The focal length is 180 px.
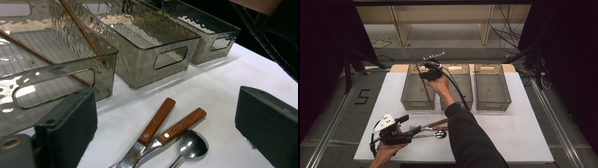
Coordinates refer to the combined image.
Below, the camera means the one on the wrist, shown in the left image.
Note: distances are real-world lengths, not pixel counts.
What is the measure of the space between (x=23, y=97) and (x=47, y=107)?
2.36 inches

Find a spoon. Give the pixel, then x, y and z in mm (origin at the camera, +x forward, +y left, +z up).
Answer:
(185, 147), at (220, -46, -79)

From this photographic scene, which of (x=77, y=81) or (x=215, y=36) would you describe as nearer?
(x=77, y=81)

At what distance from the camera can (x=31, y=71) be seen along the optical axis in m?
0.17

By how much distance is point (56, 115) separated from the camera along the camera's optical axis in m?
0.07

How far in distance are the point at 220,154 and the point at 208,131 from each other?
0.04 m

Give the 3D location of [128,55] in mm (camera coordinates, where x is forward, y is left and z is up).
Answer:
(270, 31, 44)

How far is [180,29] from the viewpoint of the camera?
0.36 m

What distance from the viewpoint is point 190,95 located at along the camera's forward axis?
0.31 m

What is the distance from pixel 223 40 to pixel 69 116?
40.9 centimetres

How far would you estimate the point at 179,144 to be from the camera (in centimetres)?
22.4

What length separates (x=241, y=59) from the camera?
1.604 ft

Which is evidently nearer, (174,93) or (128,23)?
(174,93)

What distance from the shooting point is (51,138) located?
62 millimetres

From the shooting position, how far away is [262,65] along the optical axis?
482 mm

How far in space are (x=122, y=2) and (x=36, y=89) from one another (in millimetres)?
332

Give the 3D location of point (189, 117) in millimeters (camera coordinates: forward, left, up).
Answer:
(252, -57, -48)

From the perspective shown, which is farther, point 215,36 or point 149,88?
point 215,36
